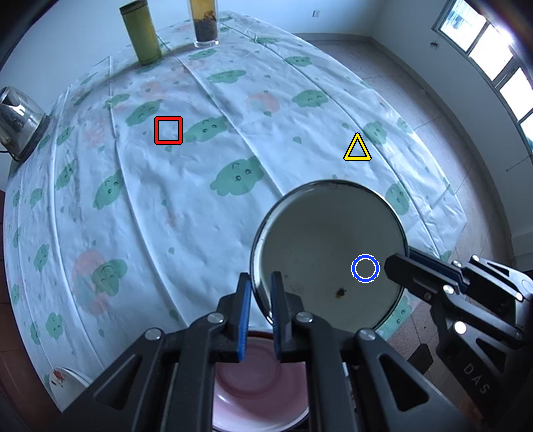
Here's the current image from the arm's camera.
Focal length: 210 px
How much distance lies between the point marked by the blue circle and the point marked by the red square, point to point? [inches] 11.7
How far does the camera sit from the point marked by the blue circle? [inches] 5.5
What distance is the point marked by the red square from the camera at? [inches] 9.9
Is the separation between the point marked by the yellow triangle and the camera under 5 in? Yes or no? no
